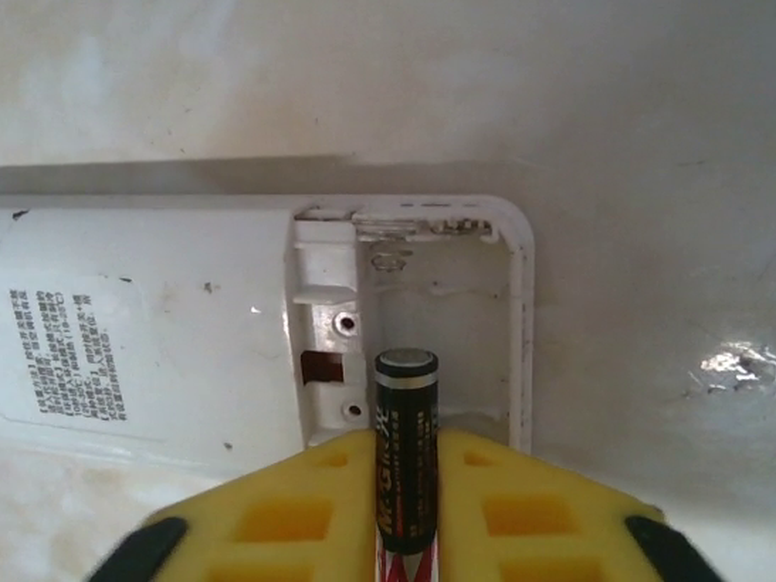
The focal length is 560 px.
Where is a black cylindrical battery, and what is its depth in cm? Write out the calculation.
Position in the image: (405, 369)
Endpoints: (406, 348), (406, 554)
Size in pixels = 554 − 348 = 206 px
Physical size ≈ 3.1 cm
Depth = focal length × physical size / size in pixels = 560 × 3.1 / 206 = 8.4 cm
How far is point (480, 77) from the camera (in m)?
0.09
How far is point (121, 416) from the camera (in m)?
0.10
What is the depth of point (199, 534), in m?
0.06
